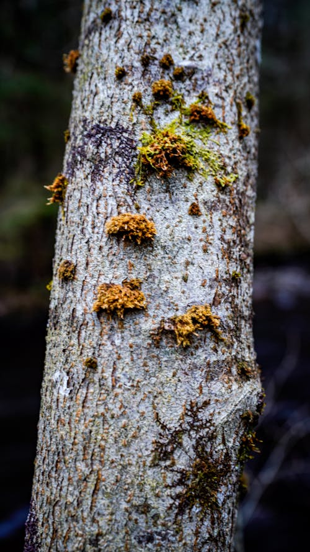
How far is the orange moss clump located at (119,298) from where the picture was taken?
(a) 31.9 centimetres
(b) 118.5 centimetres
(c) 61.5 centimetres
(a) 31.9 centimetres
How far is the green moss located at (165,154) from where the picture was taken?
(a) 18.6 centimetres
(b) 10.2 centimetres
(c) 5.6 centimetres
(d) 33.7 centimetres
(d) 33.7 centimetres
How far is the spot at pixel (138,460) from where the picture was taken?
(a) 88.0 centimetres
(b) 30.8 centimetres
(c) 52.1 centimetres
(b) 30.8 centimetres
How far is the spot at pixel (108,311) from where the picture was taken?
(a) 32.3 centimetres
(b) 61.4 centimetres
(a) 32.3 centimetres
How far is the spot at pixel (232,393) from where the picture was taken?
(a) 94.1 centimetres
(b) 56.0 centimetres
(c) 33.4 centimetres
(c) 33.4 centimetres
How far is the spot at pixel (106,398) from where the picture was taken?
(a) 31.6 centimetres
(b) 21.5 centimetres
(a) 31.6 centimetres
